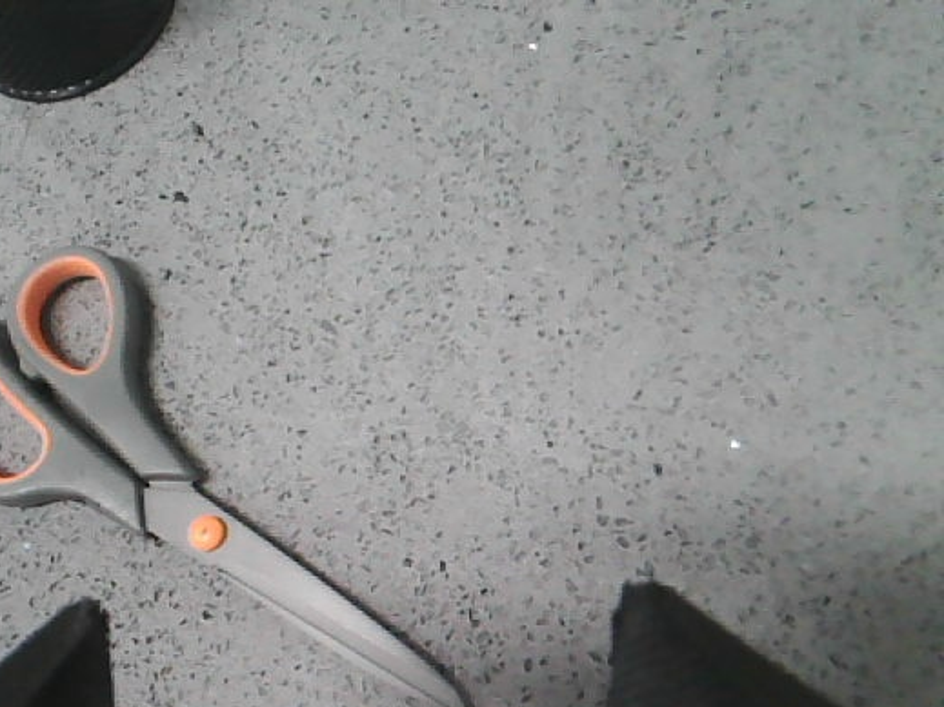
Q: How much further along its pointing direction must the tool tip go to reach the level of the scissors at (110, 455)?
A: approx. 0.136 m
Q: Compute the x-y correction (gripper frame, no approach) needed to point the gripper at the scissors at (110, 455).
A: left by 0.072 m, then down by 0.028 m
